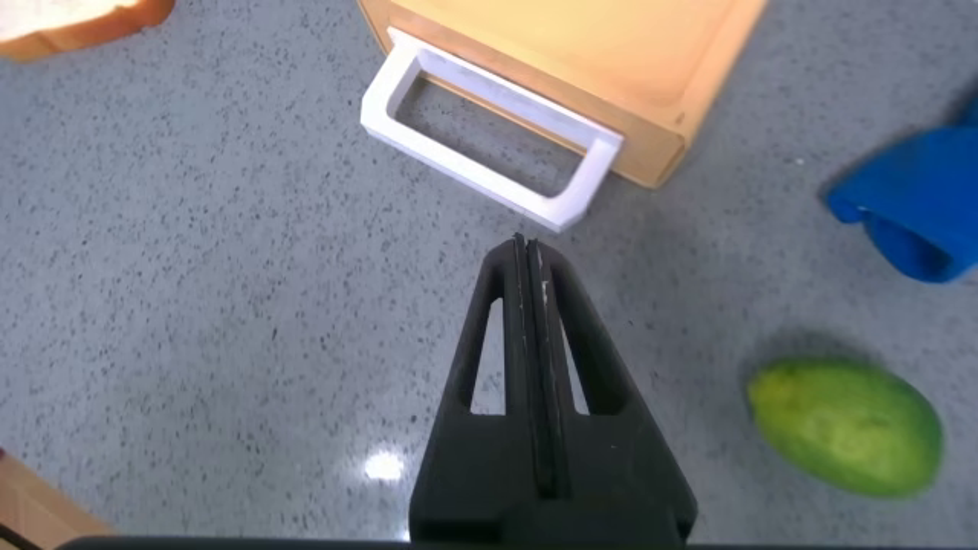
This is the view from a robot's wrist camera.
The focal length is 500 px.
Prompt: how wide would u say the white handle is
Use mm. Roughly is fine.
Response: The white handle measures 59 mm across.

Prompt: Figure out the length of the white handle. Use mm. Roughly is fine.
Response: The actual length of the white handle is close to 144 mm.

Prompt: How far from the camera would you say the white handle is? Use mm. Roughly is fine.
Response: Along the camera's viewing axis, the white handle is 292 mm out.

